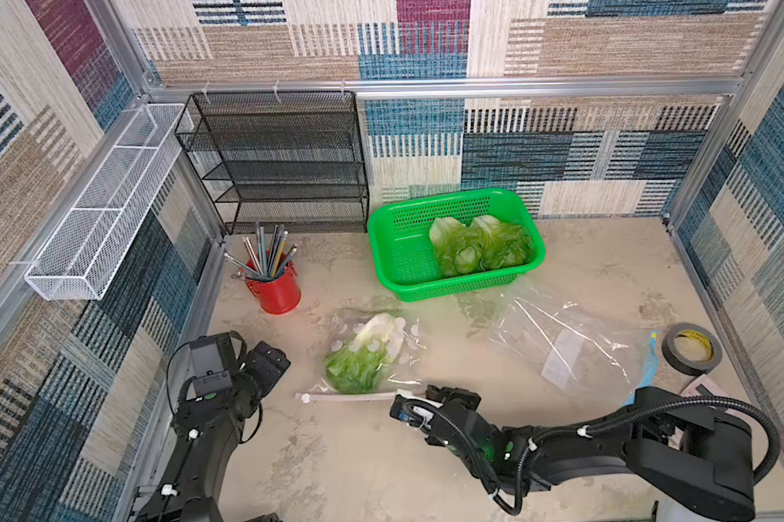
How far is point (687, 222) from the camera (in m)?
1.219
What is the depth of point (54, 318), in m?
0.721
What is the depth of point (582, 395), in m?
0.916
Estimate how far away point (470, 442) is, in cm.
62.5
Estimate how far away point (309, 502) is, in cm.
81.8
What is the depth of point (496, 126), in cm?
105.6
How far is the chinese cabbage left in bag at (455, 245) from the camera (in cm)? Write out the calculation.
Actual span ≈ 14.4 cm
Edge pixels: (445, 216), (465, 274)
Span in the image = sqrt((465 - 445)^2 + (274 - 216)^2) = 61 px
Focal length ≈ 480 px
Depth = focal length * actual span / span in the image = 480 * 14.4 / 61 = 113.3 cm
